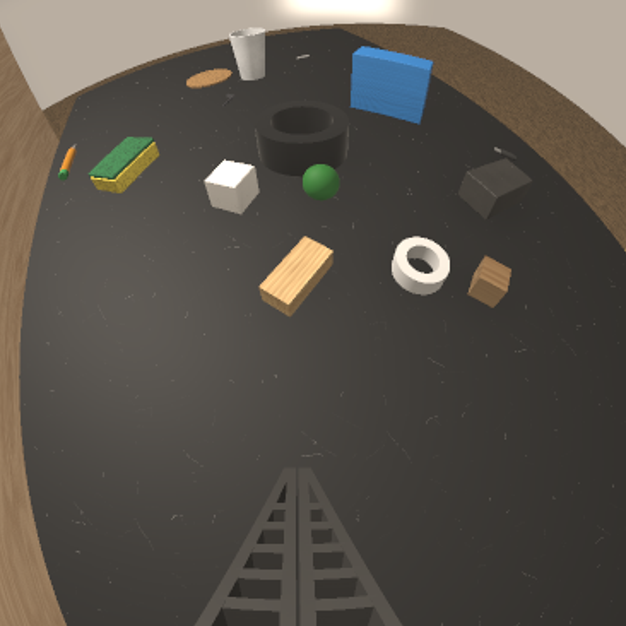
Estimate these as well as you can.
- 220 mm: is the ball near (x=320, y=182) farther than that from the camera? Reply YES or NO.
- YES
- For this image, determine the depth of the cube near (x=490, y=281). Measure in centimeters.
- about 27 cm
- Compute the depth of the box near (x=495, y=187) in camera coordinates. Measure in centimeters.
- about 32 cm
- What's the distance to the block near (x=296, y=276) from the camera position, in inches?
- about 11 in
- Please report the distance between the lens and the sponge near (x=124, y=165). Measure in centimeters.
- about 35 cm
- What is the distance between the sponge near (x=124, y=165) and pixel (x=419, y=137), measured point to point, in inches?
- about 16 in
